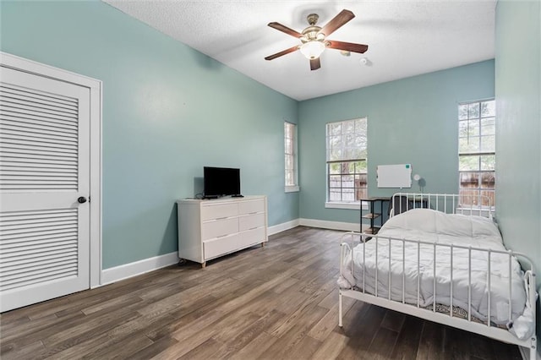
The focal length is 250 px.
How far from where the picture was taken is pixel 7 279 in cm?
205

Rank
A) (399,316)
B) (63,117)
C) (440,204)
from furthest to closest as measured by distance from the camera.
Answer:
(440,204) → (63,117) → (399,316)

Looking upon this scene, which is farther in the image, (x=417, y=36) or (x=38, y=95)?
(x=417, y=36)

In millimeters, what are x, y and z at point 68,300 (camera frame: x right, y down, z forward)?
(-1862, 1113, 2268)

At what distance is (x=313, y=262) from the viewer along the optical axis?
3301 millimetres

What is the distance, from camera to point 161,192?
3148mm

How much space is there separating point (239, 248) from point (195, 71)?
8.76 ft

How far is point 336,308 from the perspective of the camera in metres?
2.12

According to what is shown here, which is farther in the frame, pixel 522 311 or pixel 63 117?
pixel 63 117

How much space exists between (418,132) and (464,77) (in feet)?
3.49

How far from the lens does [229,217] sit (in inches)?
138

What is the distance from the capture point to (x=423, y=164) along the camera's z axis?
4414mm

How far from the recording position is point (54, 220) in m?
2.31

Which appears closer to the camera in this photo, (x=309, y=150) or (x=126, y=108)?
(x=126, y=108)

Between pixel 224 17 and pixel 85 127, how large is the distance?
1918mm

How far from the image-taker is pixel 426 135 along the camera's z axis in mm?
4395

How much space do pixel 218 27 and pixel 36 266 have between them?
10.2 feet

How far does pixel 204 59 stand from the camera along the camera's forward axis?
3.69 m

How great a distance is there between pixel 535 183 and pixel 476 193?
3108 mm

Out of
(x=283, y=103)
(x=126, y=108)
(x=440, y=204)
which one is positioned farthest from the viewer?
(x=283, y=103)

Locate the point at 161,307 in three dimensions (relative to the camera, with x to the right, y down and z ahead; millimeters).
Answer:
(-951, 1113, 2148)

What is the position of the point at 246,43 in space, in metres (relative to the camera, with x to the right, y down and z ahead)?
(-0.33, -1.88, 3.38)

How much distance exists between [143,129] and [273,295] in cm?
240
